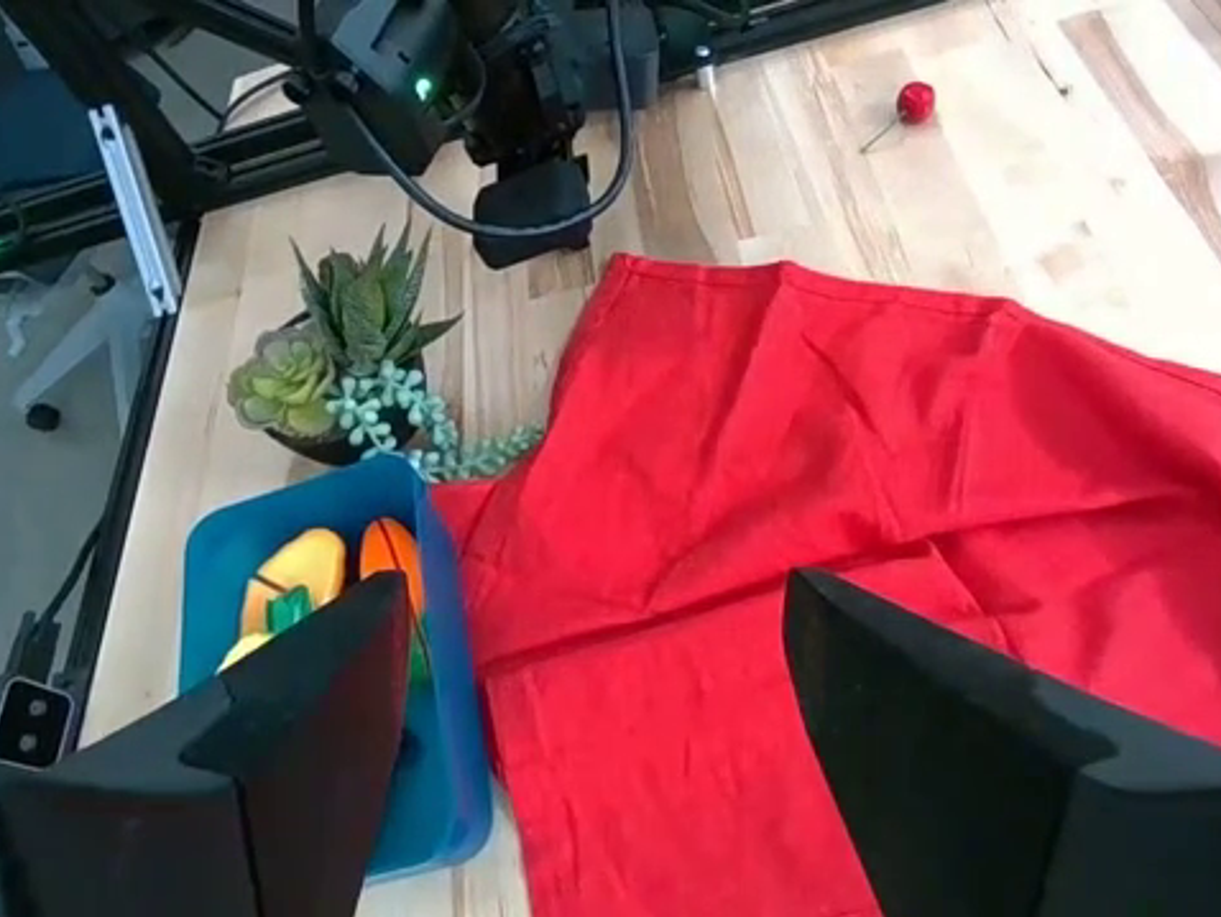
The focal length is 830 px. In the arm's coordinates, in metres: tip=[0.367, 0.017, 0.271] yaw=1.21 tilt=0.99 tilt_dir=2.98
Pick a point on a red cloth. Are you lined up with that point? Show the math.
Red cloth: pixel (908, 438)
Where the gripper would land if it went straight down: (758, 888)
Gap right in the picture: about 0.099 m
Gap up in the picture: about 0.193 m
Picture right, in the arm's axes = (cos(yaw), sin(yaw)) = (cos(1.21), sin(1.21)) = (0.353, 0.936)
Picture up, in the arm's axes = (-sin(yaw), cos(yaw)) = (-0.936, 0.353)
Move = gap right * picture right + gap up * picture up = 0.099 * (0.353, 0.936) + 0.193 * (-0.936, 0.353) = (-0.146, 0.161) m
New position = tip + move = (0.367, 0.017) + (-0.146, 0.161) = (0.221, 0.178) m
Distance to move = sqrt((-0.146)^2 + 0.161^2) = 0.217 m
Lined up (within 0.02 m)? 0.217 >= 0.02, so no
